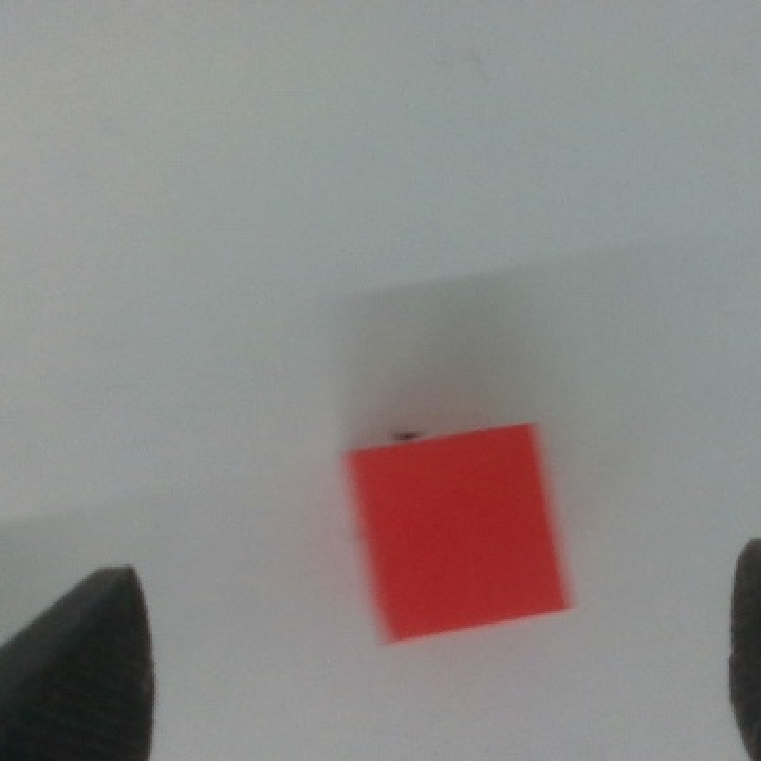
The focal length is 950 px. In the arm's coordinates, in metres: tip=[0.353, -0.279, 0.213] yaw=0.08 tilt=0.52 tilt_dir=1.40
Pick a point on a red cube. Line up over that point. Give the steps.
Red cube: pixel (453, 506)
Spot straight below the gripper: (384, 557)
Gap right in the picture ≈ 0.018 m
Gap up in the picture ≈ 0.012 m
Picture right, in the arm's axes = (cos(yaw), sin(yaw)) = (cos(0.08), sin(0.08)) = (0.997, 0.080)
Picture up, in the arm's axes = (-sin(yaw), cos(yaw)) = (-0.080, 0.997)
Move = gap right × picture right + gap up × picture up = 0.018 × (0.997, 0.080) + 0.012 × (-0.080, 0.997) = (0.017, 0.013) m
New position = tip + move = (0.353, -0.279) + (0.017, 0.013) = (0.370, -0.266) m
Distance to move = √(0.017² + 0.013²) = 0.021 m
Lined up before moving (within 0.02 m)? 0.021 ≥ 0.02, so no
